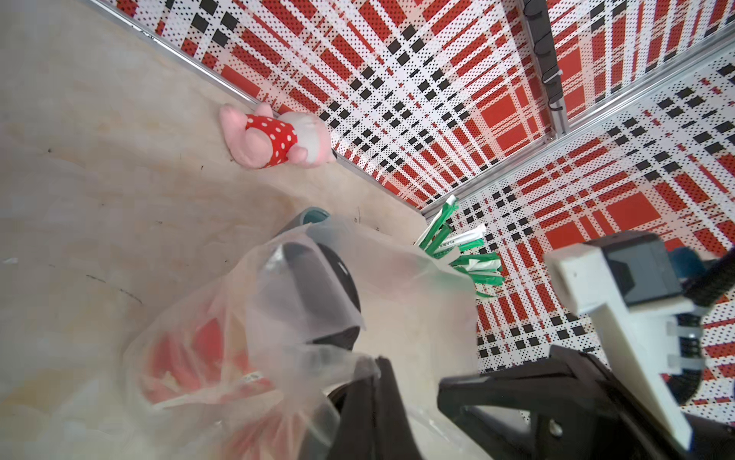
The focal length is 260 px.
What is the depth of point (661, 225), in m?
0.560
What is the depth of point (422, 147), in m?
0.714
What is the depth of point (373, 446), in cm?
6.2
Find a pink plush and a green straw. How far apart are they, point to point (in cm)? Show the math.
Pink plush: pixel (266, 141), depth ≈ 34.7 cm
Green straw: pixel (440, 237), depth ≈ 48.3 cm
Offset in the image plane ≈ 29.8 cm
Depth offset = 48.3 − 34.7 = 13.6 cm
Straight-line distance = √(offset in the image plane² + depth offset²) = √(29.8² + 13.6²) = 32.8 cm
